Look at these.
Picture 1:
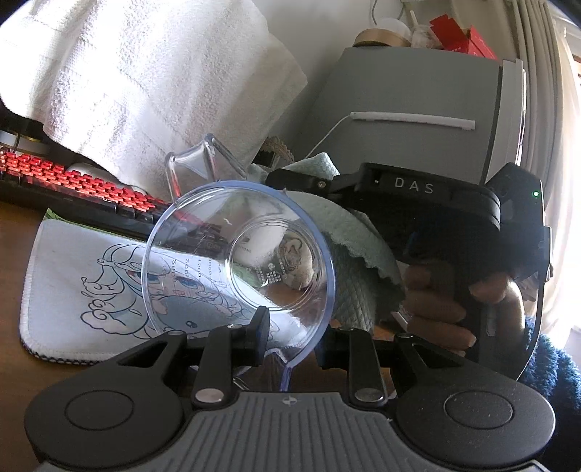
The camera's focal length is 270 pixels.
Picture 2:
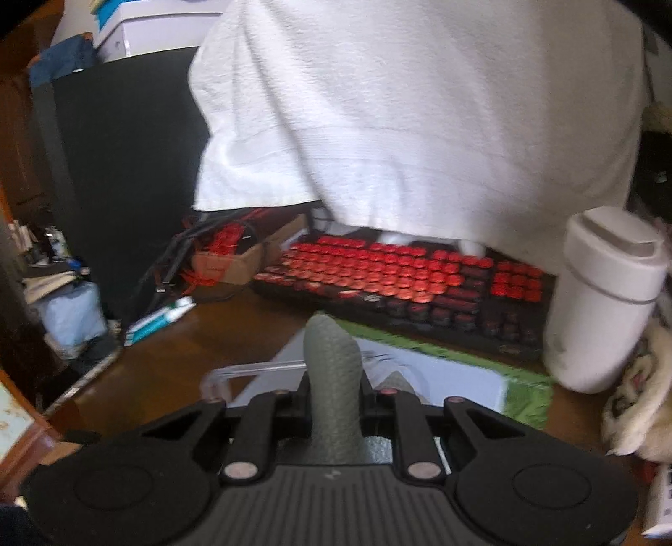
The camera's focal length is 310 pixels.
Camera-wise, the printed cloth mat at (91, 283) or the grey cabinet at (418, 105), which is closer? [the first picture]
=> the printed cloth mat
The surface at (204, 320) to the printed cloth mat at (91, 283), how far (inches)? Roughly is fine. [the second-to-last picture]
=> 3 inches
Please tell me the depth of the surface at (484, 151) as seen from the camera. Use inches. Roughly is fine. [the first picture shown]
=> 15 inches
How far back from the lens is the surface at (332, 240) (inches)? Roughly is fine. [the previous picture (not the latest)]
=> 5 inches
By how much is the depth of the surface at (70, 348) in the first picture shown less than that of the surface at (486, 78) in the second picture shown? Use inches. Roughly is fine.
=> 6 inches
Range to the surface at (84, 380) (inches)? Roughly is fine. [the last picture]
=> 12 inches
